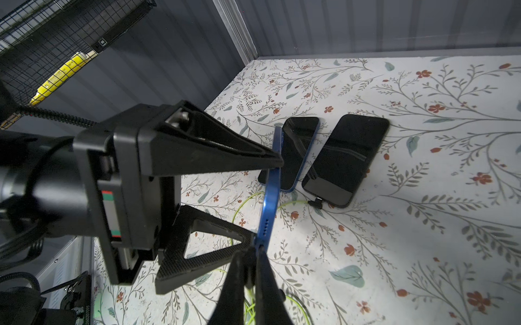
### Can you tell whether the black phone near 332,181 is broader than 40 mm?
Yes.

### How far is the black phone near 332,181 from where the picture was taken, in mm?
261 mm.

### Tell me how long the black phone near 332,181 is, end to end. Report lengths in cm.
15 cm.

